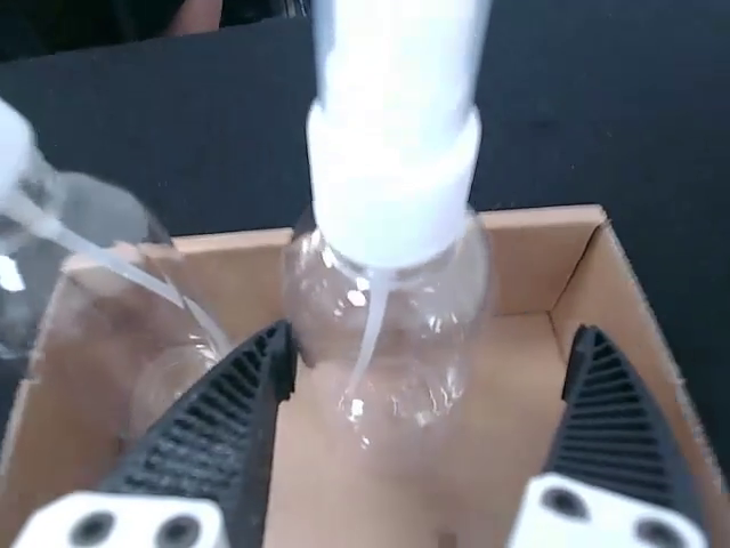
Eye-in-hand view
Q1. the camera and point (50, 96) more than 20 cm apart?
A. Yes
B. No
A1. A

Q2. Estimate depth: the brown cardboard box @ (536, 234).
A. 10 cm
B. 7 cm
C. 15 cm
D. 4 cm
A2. C

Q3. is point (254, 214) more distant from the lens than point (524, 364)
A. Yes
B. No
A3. A

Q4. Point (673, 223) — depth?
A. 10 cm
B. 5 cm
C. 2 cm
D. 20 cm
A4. D

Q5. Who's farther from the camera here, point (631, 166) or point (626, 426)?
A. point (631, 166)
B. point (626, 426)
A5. A

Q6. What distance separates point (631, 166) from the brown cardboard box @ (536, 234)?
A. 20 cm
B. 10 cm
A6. B

